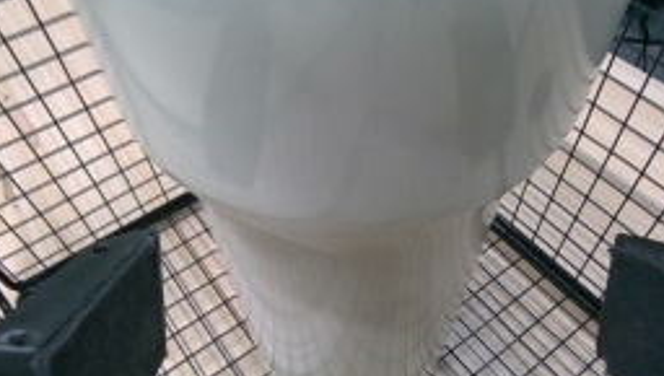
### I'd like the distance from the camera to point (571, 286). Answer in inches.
9.8

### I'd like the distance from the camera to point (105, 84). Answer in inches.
14.0

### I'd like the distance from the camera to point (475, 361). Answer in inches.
9.1

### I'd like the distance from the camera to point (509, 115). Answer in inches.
3.2

